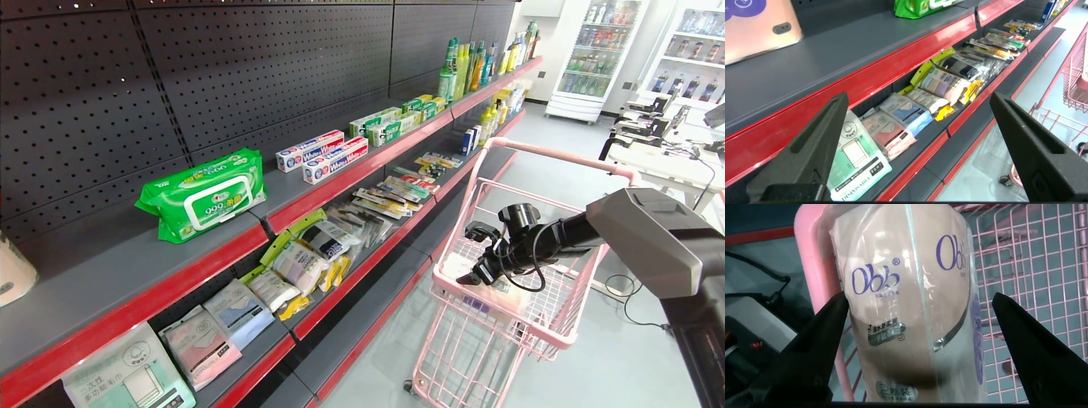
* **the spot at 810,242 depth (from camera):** 0.127 meters
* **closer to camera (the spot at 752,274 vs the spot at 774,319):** the spot at 774,319
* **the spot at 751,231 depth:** 0.714 meters
